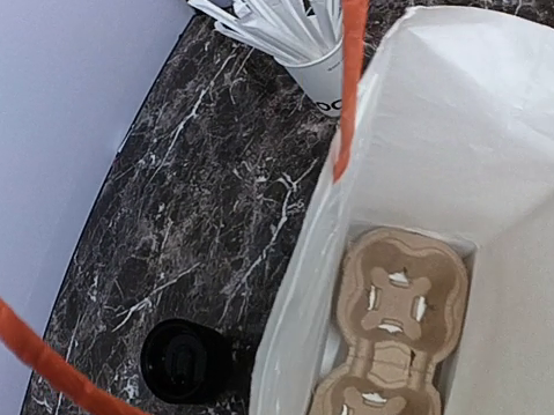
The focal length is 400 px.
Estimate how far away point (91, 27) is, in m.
0.602
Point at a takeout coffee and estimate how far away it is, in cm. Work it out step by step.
Pixel: (183, 361)
Opposite edges: (140, 361), (233, 361)
Span in pixels = 233 - 140 = 93 px
True span: about 10.1 cm
Depth = focal length * true span / span in pixels = 400 * 10.1 / 93 = 43.4 cm
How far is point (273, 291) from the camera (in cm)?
43.8
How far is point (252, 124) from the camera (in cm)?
54.2
